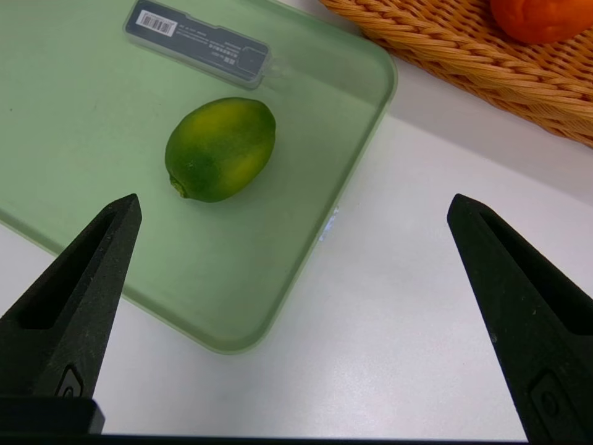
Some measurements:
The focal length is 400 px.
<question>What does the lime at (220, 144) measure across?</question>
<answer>about 3.4 in</answer>
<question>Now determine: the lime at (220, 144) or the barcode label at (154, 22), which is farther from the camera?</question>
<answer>the barcode label</answer>
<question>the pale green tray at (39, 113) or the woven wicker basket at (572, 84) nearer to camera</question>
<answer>the woven wicker basket</answer>
